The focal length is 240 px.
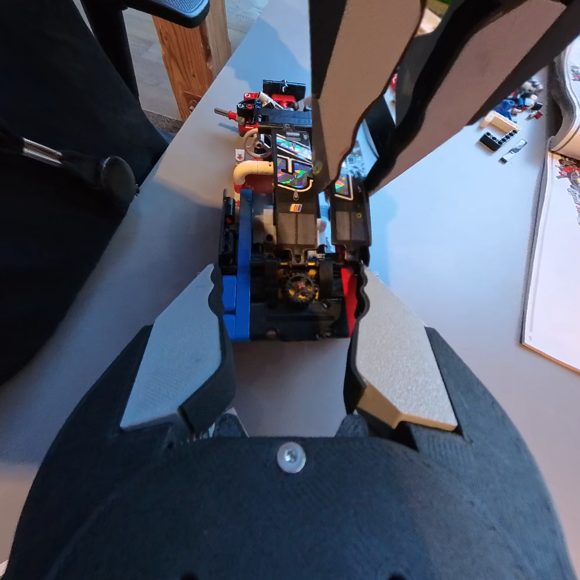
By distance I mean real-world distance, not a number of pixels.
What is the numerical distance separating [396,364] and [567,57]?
52.1 centimetres

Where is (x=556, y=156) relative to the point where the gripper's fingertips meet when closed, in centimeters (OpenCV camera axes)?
(30.3, -13.7, 12.3)

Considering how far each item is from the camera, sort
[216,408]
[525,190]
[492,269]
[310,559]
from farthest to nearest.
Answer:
[525,190] > [492,269] > [216,408] > [310,559]

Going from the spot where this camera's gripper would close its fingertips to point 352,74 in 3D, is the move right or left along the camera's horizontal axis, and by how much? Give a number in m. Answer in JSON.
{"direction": "right", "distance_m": 0.024}

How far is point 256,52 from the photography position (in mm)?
293

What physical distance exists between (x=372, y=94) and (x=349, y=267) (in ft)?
0.27

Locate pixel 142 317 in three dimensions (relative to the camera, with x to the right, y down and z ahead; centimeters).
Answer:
(-10.7, 2.0, 17.7)

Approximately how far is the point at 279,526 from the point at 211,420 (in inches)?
1.39

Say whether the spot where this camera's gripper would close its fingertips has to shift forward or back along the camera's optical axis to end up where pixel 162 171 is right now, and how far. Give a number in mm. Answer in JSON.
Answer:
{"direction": "forward", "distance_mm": 69}

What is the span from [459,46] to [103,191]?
0.625 ft

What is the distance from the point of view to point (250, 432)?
0.519 feet

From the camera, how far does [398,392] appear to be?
0.07 metres

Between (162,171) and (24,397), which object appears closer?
(24,397)

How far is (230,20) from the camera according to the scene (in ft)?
4.66

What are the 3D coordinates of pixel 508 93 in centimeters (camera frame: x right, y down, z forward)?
(8.8, -8.0, 9.9)

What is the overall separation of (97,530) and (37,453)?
0.17m

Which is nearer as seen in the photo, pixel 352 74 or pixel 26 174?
pixel 352 74

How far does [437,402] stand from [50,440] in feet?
0.69

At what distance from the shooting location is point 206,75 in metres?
0.87

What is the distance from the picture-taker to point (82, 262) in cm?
16.4

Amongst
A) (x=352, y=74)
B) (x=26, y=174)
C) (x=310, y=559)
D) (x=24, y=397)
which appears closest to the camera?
(x=310, y=559)

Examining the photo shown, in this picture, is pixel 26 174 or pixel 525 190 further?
pixel 525 190

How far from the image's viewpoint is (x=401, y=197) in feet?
0.79

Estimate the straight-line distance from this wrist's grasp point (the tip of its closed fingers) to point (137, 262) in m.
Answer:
0.12

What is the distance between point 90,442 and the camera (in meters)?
0.06

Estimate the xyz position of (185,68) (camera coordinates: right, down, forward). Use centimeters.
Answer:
(-37.0, -78.7, 86.5)

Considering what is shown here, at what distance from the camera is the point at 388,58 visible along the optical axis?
0.09m
